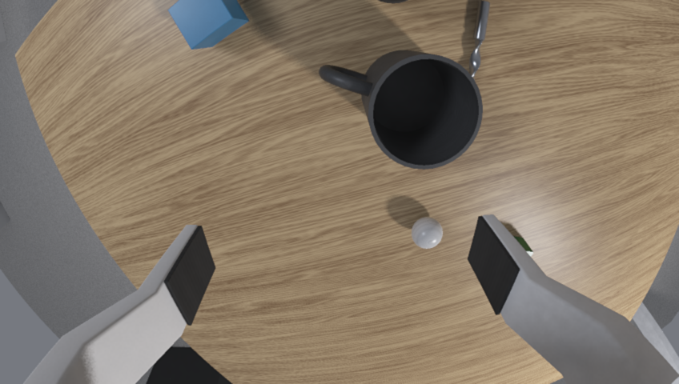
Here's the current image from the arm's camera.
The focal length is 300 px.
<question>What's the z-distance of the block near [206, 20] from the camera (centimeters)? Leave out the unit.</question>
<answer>18.0</answer>
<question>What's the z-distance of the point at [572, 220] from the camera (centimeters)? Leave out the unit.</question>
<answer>31.5</answer>
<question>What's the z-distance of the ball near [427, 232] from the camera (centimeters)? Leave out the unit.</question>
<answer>28.5</answer>
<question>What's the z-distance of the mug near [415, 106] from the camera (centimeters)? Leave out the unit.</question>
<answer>25.0</answer>
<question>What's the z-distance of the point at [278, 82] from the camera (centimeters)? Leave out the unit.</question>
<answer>24.5</answer>
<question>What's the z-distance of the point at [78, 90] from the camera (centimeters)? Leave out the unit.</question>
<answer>23.7</answer>
